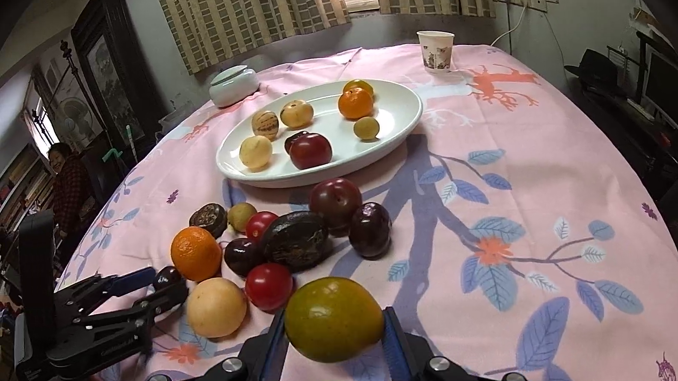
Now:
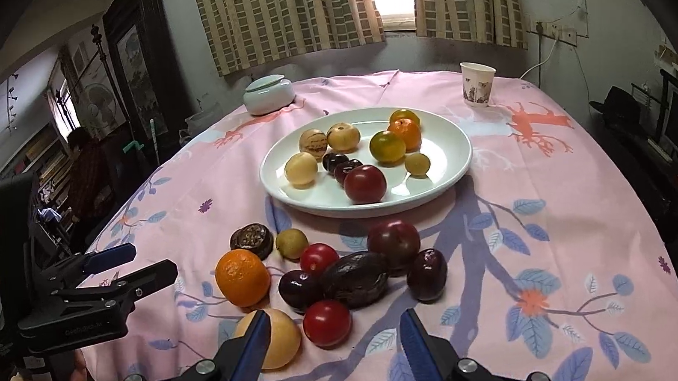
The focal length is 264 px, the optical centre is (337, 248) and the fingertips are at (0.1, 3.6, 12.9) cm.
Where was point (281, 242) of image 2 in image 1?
[232, 216]
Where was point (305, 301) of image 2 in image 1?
[248, 267]
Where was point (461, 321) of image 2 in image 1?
[409, 275]
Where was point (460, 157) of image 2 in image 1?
[408, 115]
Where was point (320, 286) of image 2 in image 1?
[260, 250]
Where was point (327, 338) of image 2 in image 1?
[269, 300]
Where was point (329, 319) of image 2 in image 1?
[269, 281]
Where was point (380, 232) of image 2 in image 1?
[319, 192]
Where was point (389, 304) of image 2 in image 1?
[333, 264]
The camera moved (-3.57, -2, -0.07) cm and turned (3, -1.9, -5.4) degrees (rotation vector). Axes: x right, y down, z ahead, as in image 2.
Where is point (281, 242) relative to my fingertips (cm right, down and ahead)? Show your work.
Match in image 1: (232, 216)
Lens distortion: too large to triangulate
Depth ≈ 22.7 cm
Right of the camera = (x - centre x) × depth / focal length = (281 - 337) × 22.7 / 264 = -4.8 cm
Down from the camera = (y - centre y) × depth / focal length = (242 - 248) × 22.7 / 264 = -0.5 cm
Offset = (right, down, depth) - fingertips = (-4.8, -0.5, 22.7) - (0.1, 3.6, 12.9) = (-4.9, -4.1, 9.8) cm
Between the fingers? no
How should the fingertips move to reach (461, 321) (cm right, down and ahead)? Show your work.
Match in image 1: (409, 275)
Lens distortion: too large to triangulate
Depth ≈ 16.3 cm
Right of the camera ≈ 8.6 cm
Down from the camera ≈ 5.0 cm
Offset = (right, down, depth) - fingertips = (8.6, 5.0, 16.3) - (0.1, 3.6, 12.9) = (8.5, 1.4, 3.4) cm
Between the fingers? no
